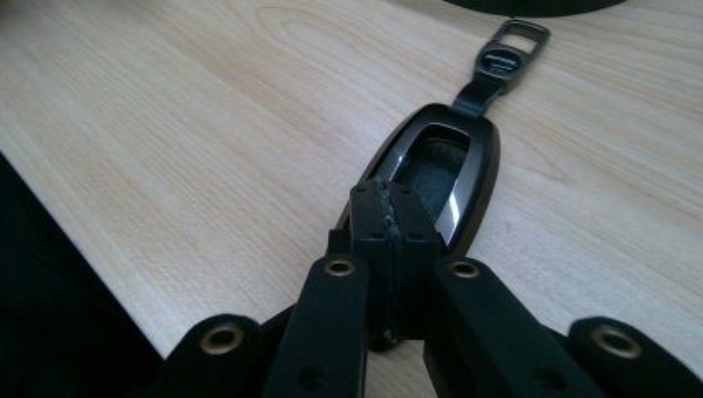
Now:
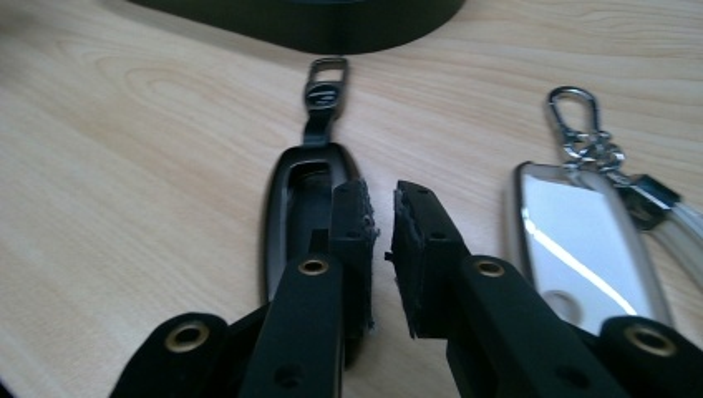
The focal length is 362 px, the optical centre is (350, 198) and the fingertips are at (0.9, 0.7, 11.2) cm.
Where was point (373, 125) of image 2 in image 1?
[559, 105]
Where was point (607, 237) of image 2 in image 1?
out of view
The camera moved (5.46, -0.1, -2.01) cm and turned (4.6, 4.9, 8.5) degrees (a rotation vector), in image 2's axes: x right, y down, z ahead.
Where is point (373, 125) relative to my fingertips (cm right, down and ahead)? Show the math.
Same point in image 1: (559, 105)
Lens distortion: small
Without the rotation = (559, 105) rotated by (-4.6, -4.9, -8.5) degrees = (503, 113)
Disparity in x = 503 - 373 = 130 px
Pixels from centre = 503 - 350 = 153 px
Depth = (focal length · move right - pixels from centre · move ahead) / disparity = (362 · 5.46 - 153 · (-2.01)) / 130 = (1976.52 - (-307.53)) / 130 = 2284.05 / 130 = 17.6 cm
Right of the camera = (x - centre x) · depth / focal length = (373 - 350) · 17.6 / 362 = 1.1 cm
Down from the camera = (y - centre y) · depth / focal length = (125 - 198) · 17.6 / 362 = -3.5 cm
From the fingertips = (right, down, depth) - fingertips = (1.1, -3.5, 17.6) - (0.9, 0.7, 11.2) = (0.2, -4.2, 6.4) cm
Would the fingertips close on that exact spot? no
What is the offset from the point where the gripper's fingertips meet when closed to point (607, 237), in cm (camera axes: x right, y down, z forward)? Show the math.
Same point in image 1: out of view, so can't triangulate
Depth by eye ≈ 12.0 cm
Right of the camera = (x - centre x) · depth / focal length = (607 - 350) · 12.0 / 362 = 8.5 cm
Down from the camera = (y - centre y) · depth / focal length = (237 - 198) · 12.0 / 362 = 1.3 cm
From the fingertips = (right, down, depth) - fingertips = (8.5, 1.3, 12.0) - (0.9, 0.7, 11.2) = (7.6, 0.6, 0.8) cm
Would the fingertips close on that exact spot? no
